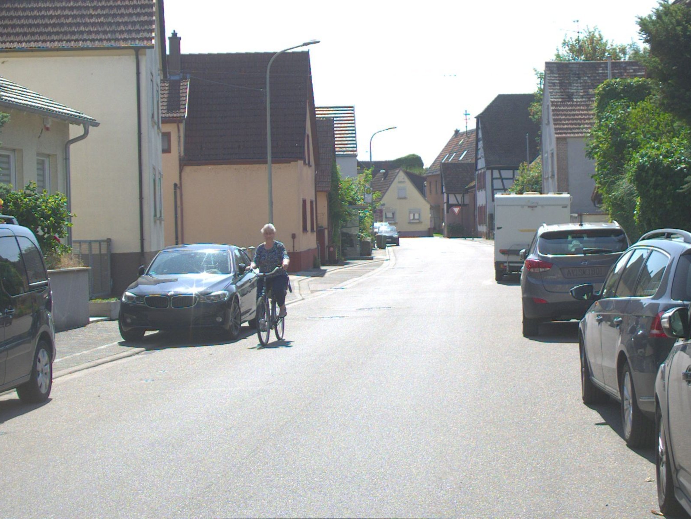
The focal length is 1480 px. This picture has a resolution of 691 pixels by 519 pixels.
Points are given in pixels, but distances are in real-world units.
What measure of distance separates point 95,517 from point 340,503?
1396 millimetres

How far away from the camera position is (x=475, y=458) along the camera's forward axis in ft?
33.1

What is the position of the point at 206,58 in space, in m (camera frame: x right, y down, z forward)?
(-5.79, -8.32, 61.56)

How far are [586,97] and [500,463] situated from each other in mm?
66997

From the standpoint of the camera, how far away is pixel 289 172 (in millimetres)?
58600

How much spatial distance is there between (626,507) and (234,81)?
5351 cm

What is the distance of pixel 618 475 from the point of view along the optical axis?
940 centimetres

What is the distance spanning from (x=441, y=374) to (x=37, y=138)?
1683 cm

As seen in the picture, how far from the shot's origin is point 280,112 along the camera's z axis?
5986 cm

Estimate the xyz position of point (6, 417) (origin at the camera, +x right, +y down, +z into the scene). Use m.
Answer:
(-3.08, 1.43, 13.42)

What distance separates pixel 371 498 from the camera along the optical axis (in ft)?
28.2

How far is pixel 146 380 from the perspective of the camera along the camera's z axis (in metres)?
16.8

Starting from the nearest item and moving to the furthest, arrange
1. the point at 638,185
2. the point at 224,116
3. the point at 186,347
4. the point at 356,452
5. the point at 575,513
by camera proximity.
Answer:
the point at 575,513 < the point at 356,452 < the point at 186,347 < the point at 638,185 < the point at 224,116

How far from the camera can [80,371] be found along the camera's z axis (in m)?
18.3

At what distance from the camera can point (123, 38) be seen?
128 ft

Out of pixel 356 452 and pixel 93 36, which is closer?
pixel 356 452

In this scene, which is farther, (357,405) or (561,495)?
(357,405)

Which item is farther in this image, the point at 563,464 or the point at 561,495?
the point at 563,464

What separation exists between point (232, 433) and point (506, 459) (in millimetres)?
2459

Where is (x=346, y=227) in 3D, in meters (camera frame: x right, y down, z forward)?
(0.05, -1.56, 72.05)

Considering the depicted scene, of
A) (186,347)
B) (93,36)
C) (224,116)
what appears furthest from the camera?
(224,116)

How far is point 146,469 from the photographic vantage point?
9.93 m

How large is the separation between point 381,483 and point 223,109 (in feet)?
169
